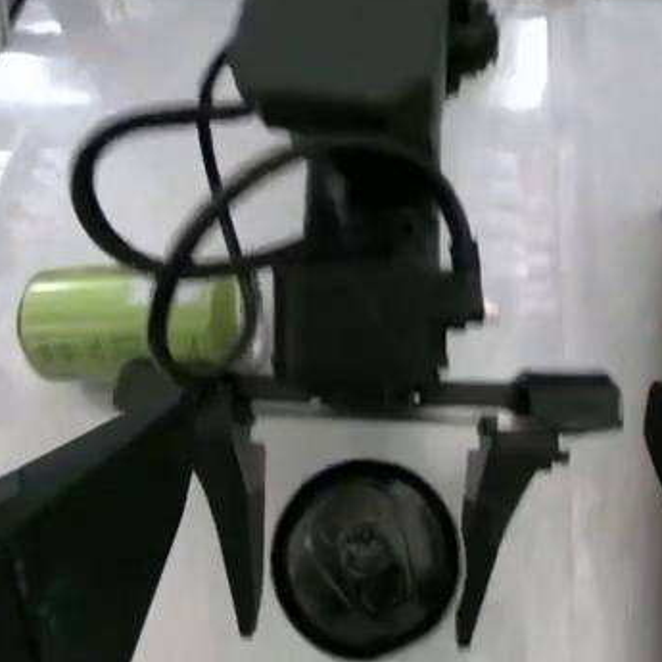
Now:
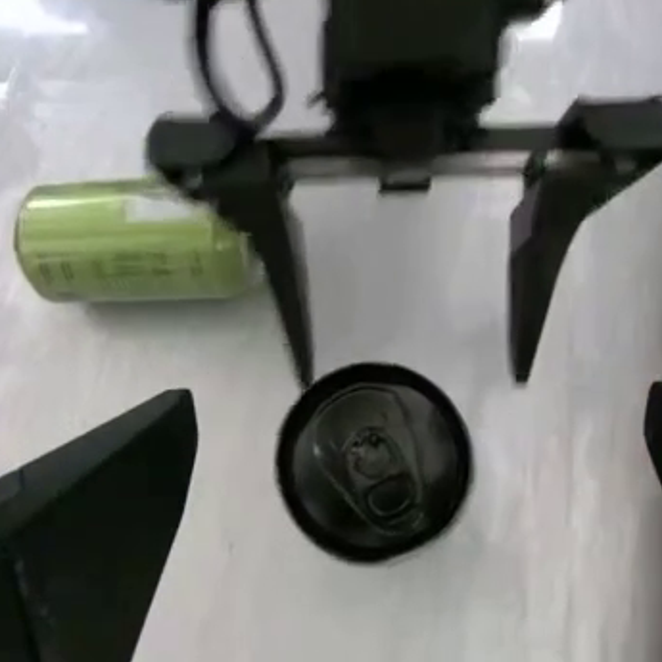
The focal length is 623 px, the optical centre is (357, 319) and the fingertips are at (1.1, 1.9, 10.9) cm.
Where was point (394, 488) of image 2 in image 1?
[385, 582]
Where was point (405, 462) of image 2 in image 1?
[396, 557]
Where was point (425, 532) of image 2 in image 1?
[416, 628]
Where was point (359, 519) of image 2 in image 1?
[352, 615]
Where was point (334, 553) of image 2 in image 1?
[328, 652]
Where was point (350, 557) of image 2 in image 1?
[343, 655]
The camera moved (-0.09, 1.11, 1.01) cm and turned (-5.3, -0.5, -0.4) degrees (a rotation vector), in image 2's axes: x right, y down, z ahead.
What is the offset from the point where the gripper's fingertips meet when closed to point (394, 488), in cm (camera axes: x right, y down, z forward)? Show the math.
In image 1: (385, 582)
Lens distortion: small
Corrected for the turn = (385, 582) rotated by (5.3, 0.5, 0.4) degrees = (388, 517)
Parallax in y = 517 - 488 = 29 px
Pixels from centre = 517 - 319 = 198 px
Depth = (focal length × move down - pixels from centre × move ahead) / parallax = (623 × 1.11 - 198 × 1.01) / 29 = (691.53 - 199.98) / 29 = 491.55 / 29 = 16.9 cm
Right of the camera = (x - centre x) × depth / focal length = (394 - 357) × 16.9 / 623 = 1.0 cm
Down from the camera = (y - centre y) × depth / focal length = (488 - 319) × 16.9 / 623 = 4.6 cm
From the fingertips = (right, down, depth) - fingertips = (1.0, 4.6, 16.9) - (1.1, 1.9, 10.9) = (-0.1, 2.7, 6.0) cm
Between the fingers? no
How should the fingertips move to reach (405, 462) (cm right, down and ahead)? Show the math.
In image 1: (396, 557)
Lens distortion: small
Corrected for the turn = (396, 557) rotated by (5.3, 0.5, 0.4) degrees = (399, 493)
Parallax in y = 493 - 462 = 31 px
Pixels from centre = 493 - 319 = 174 px
Depth = (focal length × move down - pixels from centre × move ahead) / parallax = (623 × 1.11 - 174 × 1.01) / 31 = (691.53 - 175.74) / 31 = 515.79 / 31 = 16.6 cm
Right of the camera = (x - centre x) × depth / focal length = (405 - 357) × 16.6 / 623 = 1.3 cm
Down from the camera = (y - centre y) × depth / focal length = (462 - 319) × 16.6 / 623 = 3.8 cm
From the fingertips = (right, down, depth) - fingertips = (1.3, 3.8, 16.6) - (1.1, 1.9, 10.9) = (0.2, 1.9, 5.7) cm
Between the fingers? no
